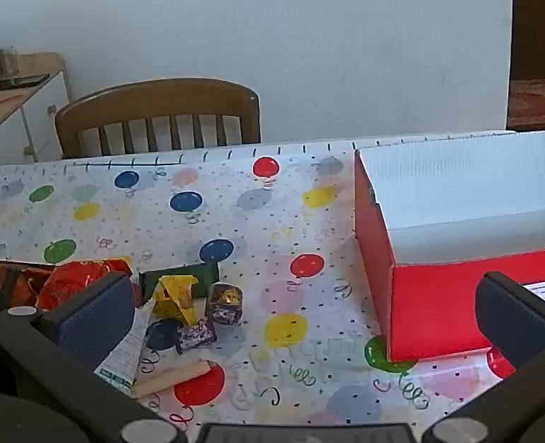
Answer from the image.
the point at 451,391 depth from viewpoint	390 mm
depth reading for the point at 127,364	408 mm
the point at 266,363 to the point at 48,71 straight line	1184 mm
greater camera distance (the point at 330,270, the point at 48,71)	The point at 48,71
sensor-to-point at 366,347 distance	443 mm
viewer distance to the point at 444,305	388 mm
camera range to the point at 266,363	442 mm
